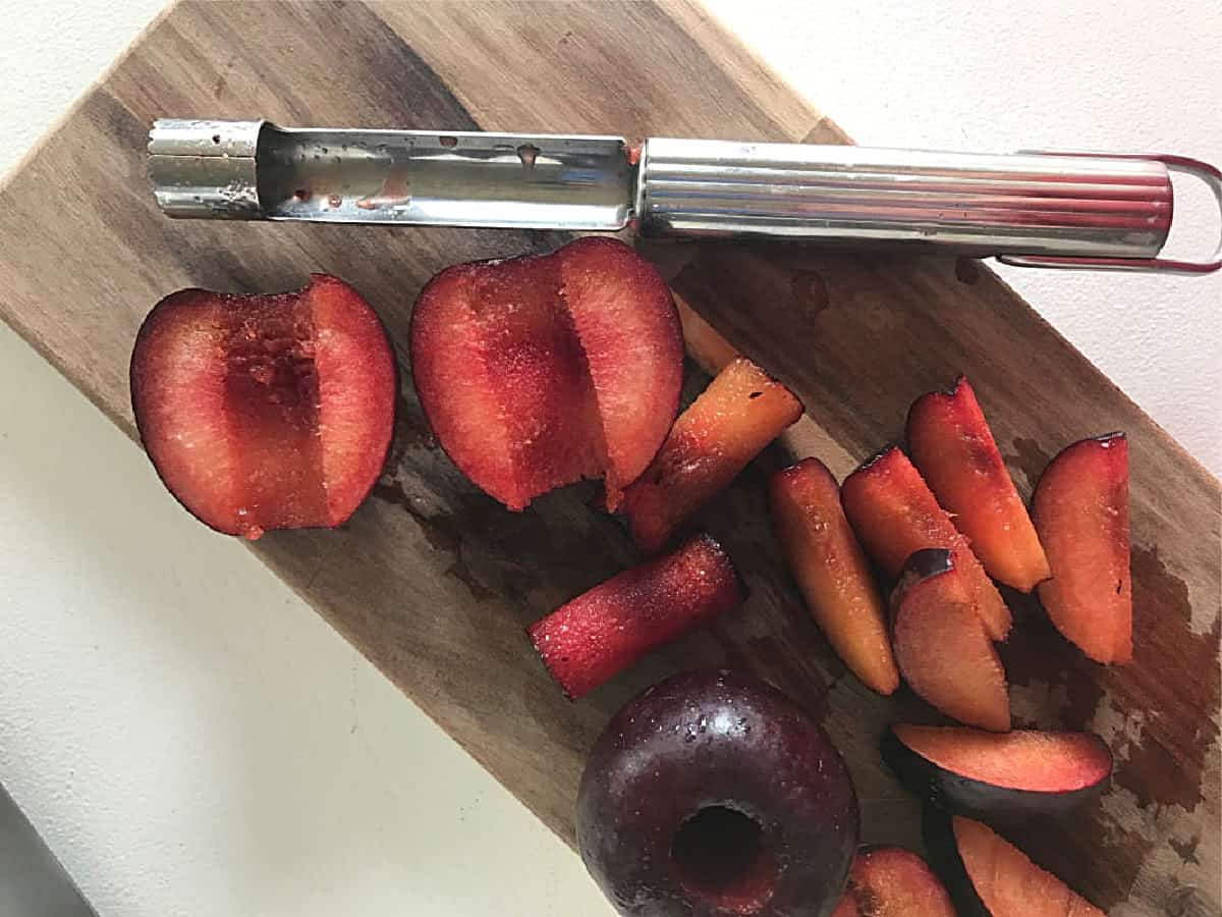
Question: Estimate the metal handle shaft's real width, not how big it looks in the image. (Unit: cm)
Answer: 1.7

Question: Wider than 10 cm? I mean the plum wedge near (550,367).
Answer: nope

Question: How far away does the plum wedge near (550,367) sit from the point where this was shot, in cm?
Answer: 37.1

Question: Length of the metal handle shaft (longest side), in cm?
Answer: 10.8

